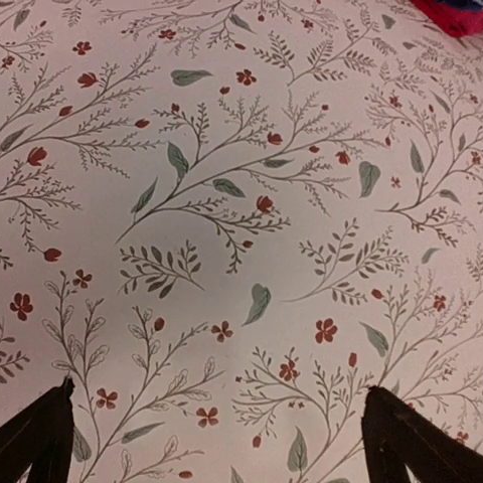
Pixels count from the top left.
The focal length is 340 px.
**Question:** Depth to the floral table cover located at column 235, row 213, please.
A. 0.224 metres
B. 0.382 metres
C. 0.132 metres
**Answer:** A.

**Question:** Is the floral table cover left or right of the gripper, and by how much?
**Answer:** 0.012 metres right

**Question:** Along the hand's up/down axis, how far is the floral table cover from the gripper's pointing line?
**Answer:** 0.004 metres up

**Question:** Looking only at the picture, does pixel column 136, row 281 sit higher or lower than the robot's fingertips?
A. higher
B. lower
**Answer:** A.

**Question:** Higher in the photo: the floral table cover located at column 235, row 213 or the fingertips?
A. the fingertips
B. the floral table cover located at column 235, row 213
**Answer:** B.

